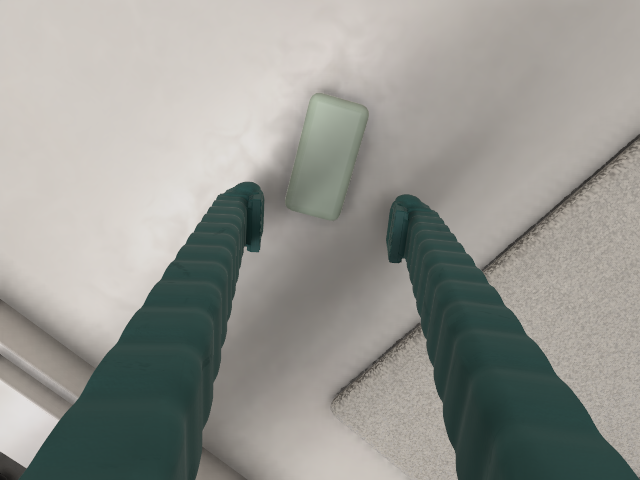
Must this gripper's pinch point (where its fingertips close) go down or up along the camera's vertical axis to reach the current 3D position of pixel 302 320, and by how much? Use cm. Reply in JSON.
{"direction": "down", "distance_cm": 9.5}

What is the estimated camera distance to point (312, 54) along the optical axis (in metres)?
0.323

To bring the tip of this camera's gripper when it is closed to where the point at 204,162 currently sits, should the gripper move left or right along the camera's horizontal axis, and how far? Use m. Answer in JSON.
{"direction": "left", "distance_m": 0.107}

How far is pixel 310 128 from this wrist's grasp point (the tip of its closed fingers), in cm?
7.7

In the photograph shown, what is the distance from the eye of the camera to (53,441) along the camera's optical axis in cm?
6.5

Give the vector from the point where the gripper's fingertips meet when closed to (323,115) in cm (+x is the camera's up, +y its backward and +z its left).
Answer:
(8.4, -1.1, 0.2)

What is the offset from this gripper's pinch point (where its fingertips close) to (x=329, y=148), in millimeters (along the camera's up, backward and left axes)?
(59, -18, -3)

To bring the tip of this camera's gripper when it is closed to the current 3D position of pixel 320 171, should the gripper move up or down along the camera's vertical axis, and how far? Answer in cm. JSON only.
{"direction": "up", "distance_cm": 4.2}

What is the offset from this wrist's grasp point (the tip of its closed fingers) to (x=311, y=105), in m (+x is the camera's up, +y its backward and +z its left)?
(0.092, -0.011, 0.011)

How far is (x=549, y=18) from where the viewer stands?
31.4cm

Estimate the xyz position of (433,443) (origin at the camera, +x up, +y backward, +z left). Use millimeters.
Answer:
(-210, -407, -117)

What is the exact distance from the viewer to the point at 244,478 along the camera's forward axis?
44.8 cm

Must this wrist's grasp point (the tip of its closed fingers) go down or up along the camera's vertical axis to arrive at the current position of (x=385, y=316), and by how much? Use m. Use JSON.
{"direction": "down", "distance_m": 0.091}

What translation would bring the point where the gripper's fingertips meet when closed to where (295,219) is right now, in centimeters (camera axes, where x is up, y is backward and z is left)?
(0.4, -6.0, 2.7)

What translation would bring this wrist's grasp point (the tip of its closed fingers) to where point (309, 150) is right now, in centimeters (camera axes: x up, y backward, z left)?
(5.8, -1.8, 1.3)

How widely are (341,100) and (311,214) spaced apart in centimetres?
9.6

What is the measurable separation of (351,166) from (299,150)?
1.77 inches

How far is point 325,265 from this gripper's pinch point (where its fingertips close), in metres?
0.082

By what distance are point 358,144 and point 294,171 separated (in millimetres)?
57

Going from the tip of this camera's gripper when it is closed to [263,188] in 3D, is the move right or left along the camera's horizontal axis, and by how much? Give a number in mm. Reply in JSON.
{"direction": "left", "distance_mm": 56}
